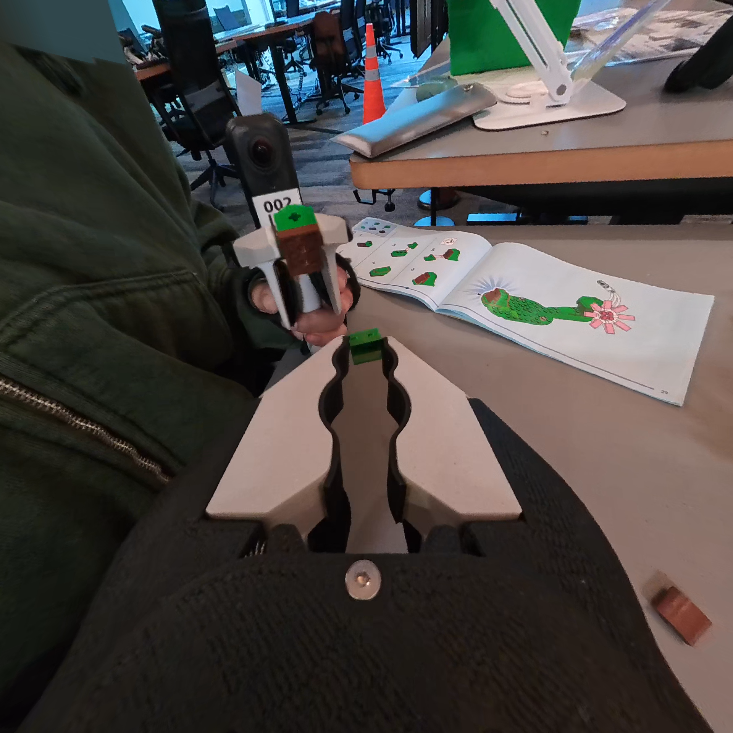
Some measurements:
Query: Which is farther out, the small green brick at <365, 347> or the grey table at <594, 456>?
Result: grey table
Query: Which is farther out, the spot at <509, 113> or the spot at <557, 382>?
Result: spot at <509, 113>
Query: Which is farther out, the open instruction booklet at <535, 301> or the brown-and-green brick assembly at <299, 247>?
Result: open instruction booklet
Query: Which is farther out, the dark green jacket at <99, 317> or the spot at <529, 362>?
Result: spot at <529, 362>
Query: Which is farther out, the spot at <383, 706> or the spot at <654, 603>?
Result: spot at <654, 603>
